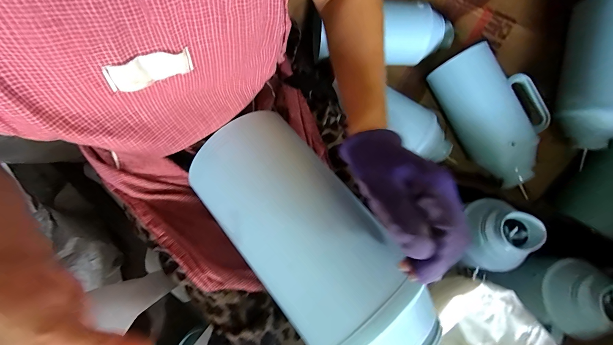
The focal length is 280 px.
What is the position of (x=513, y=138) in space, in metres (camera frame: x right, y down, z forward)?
(0.464, -0.075, 0.619)

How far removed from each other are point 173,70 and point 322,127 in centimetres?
24.6

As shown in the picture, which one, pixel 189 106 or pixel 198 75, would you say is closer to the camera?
pixel 198 75

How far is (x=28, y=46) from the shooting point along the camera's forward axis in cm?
16.2

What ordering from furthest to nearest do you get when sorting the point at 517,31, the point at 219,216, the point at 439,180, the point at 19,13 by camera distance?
the point at 517,31 → the point at 219,216 → the point at 439,180 → the point at 19,13

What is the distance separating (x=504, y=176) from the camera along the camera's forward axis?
2.205 feet

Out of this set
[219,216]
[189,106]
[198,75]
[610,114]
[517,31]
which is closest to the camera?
[198,75]

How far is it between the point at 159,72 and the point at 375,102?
215 mm

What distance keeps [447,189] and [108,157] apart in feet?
1.356

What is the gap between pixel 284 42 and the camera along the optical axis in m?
0.264

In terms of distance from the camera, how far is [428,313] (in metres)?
0.294

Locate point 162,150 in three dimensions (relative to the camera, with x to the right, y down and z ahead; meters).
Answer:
(-0.144, -0.022, 0.276)

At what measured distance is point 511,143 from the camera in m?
0.622

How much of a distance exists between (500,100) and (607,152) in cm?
36.0

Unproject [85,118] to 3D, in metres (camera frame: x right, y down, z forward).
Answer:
(-0.172, -0.042, 0.214)

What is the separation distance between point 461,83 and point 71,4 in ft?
2.382

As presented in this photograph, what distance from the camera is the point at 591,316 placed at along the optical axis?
0.503 m

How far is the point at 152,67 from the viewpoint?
0.211 metres

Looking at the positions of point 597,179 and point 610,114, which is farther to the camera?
point 597,179

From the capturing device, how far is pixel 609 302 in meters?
0.508

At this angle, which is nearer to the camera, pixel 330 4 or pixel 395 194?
pixel 395 194

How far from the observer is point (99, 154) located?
1.221 feet
